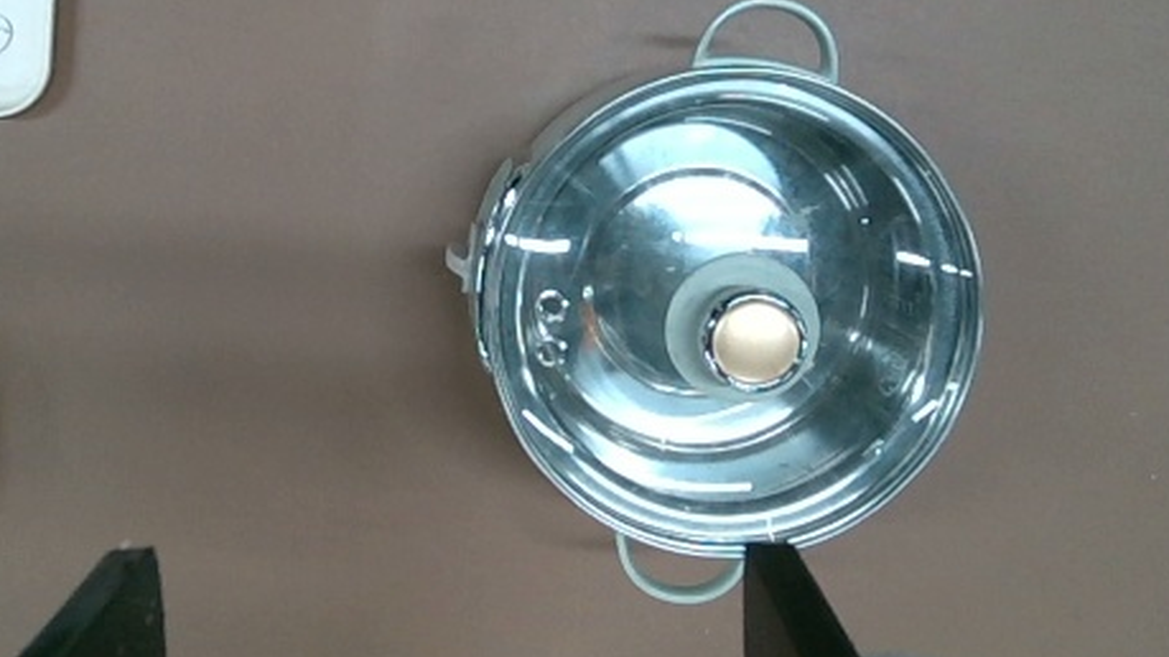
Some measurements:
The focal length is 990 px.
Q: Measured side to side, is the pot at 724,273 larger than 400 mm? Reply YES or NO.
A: NO
